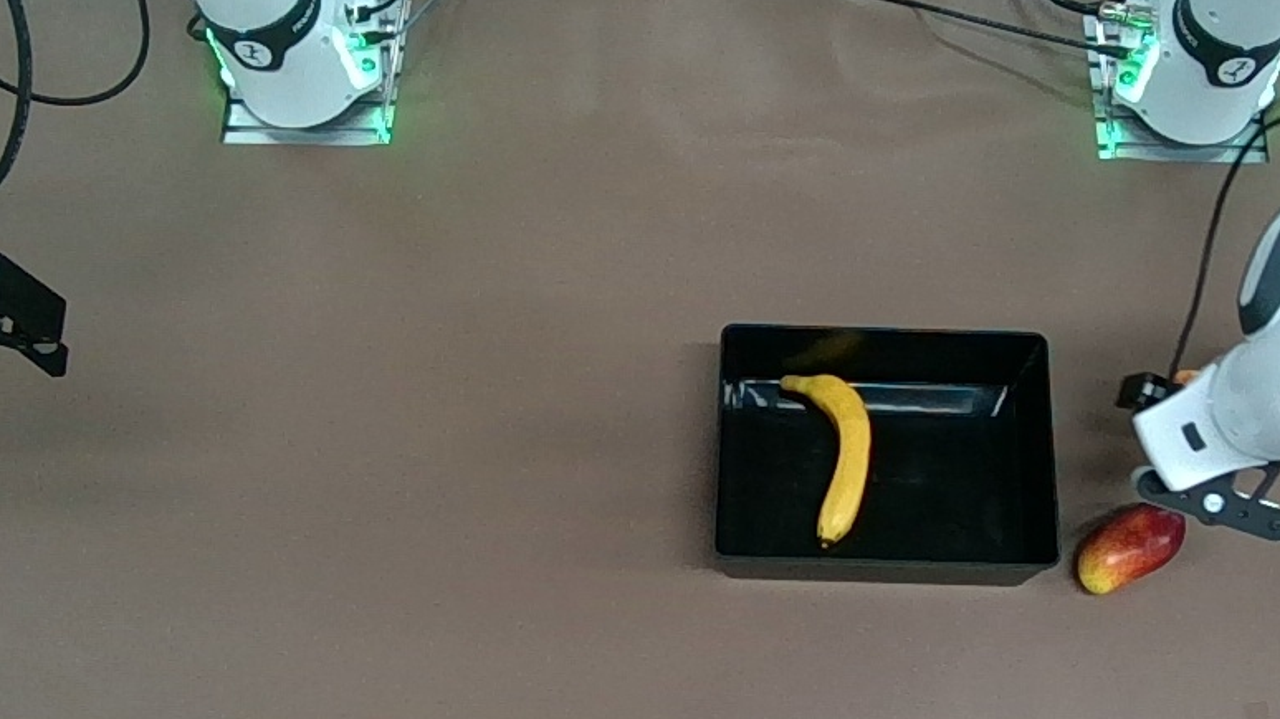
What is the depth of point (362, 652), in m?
1.067
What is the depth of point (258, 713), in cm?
104.5
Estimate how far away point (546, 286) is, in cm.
120.2
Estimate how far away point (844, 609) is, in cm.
108.2
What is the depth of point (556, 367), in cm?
117.0
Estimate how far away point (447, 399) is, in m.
1.152
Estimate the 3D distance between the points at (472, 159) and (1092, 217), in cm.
71.6
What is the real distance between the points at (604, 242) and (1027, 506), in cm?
55.1
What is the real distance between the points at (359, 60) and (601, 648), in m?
0.755
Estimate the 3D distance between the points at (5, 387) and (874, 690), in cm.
97.1
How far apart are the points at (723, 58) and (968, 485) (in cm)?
59.7
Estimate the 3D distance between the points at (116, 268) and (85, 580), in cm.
36.4
